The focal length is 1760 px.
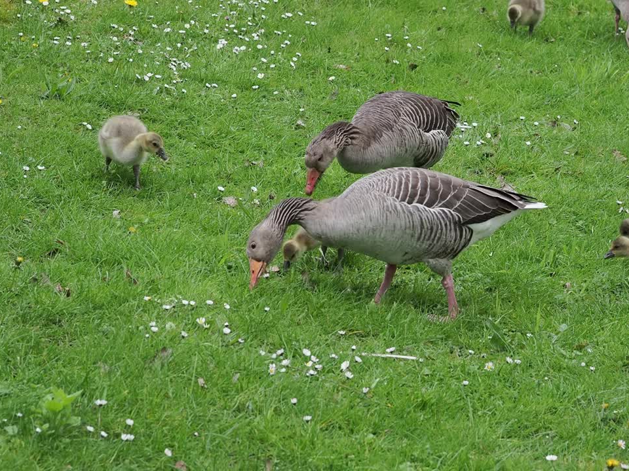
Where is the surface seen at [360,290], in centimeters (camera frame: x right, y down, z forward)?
(36, 43, 1377)

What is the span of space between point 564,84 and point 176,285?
387 inches

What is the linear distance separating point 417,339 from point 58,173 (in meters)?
4.49

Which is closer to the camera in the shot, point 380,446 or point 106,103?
point 380,446

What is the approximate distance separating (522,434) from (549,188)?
704 centimetres

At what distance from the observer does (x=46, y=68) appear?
1916 centimetres

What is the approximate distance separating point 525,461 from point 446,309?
11.2ft

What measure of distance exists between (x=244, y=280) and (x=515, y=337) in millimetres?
2071

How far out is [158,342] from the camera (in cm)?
1124

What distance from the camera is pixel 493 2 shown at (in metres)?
25.7

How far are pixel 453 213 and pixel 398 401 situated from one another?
7.46 feet

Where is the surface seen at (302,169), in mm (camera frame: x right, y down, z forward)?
(-118, -642, 17176)

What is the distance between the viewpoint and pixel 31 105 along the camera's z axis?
17.8 metres

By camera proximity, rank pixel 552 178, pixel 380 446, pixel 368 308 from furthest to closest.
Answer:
pixel 552 178 → pixel 368 308 → pixel 380 446

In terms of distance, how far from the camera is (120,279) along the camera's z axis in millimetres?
12743

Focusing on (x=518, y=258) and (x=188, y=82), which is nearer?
(x=518, y=258)

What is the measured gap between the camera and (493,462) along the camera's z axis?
1006 cm

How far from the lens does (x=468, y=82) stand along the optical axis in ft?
70.1

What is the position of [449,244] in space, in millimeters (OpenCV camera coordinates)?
(991, 70, 12892)

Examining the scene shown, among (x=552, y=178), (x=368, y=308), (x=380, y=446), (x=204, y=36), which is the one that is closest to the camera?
(x=380, y=446)

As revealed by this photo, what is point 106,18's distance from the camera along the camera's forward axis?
70.1 feet

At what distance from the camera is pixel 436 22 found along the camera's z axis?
2382cm

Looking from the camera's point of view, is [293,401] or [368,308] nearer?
[293,401]
